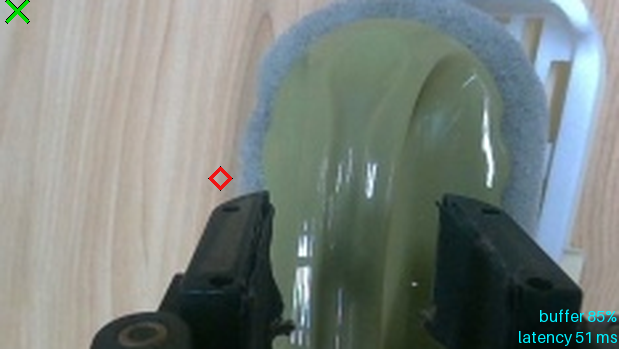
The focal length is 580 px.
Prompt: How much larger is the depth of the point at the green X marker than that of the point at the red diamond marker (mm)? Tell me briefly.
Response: 68 millimeters.

